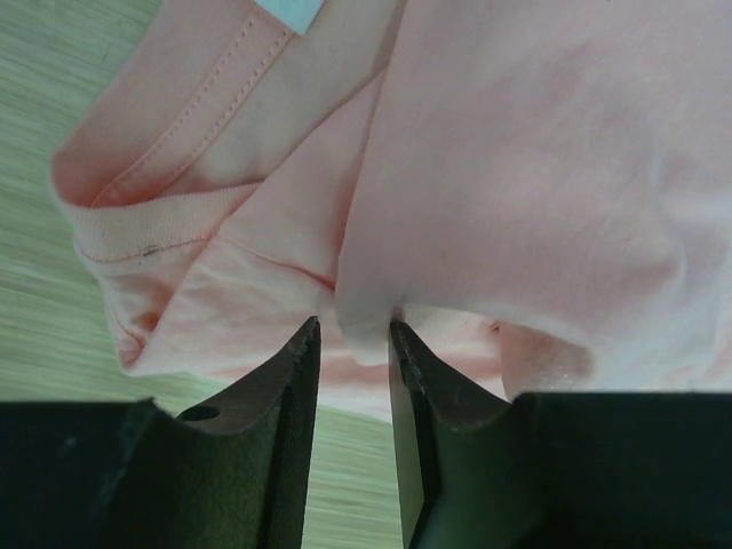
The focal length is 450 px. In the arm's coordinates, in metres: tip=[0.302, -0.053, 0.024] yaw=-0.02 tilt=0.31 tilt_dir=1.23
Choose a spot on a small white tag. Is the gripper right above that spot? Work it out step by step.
Small white tag: pixel (301, 20)
Where the gripper would land: (356, 327)
Error right in the picture ~ -0.012 m
Error up in the picture ~ 0.090 m
Picture right, in the arm's axes = (cos(yaw), sin(yaw)) = (cos(-0.02), sin(-0.02)) = (1.000, -0.020)
Picture up, in the arm's axes = (-sin(yaw), cos(yaw)) = (0.020, 1.000)
Move = error right * picture right + error up * picture up = -0.012 * (1.000, -0.020) + 0.090 * (0.020, 1.000) = (-0.010, 0.090) m
Target = tip + move = (0.302, -0.053) + (-0.010, 0.090) = (0.292, 0.037) m
Distance to move = sqrt((-0.010)**2 + 0.090**2) = 0.091 m
Lined up (within 0.02 m)? 0.091 >= 0.02, so no
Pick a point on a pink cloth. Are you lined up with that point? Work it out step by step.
Pink cloth: pixel (507, 174)
Where the gripper would land: (356, 327)
Error right in the picture ~ 0.044 m
Error up in the picture ~ 0.052 m
Picture right, in the arm's axes = (cos(yaw), sin(yaw)) = (cos(-0.02), sin(-0.02)) = (1.000, -0.020)
Picture up, in the arm's axes = (-sin(yaw), cos(yaw)) = (0.020, 1.000)
Move = error right * picture right + error up * picture up = 0.044 * (1.000, -0.020) + 0.052 * (0.020, 1.000) = (0.045, 0.051) m
Target = tip + move = (0.302, -0.053) + (0.045, 0.051) = (0.347, -0.002) m
Distance to move = sqrt(0.045**2 + 0.051**2) = 0.068 m
Lined up (within 0.02 m)? 0.068 >= 0.02, so no
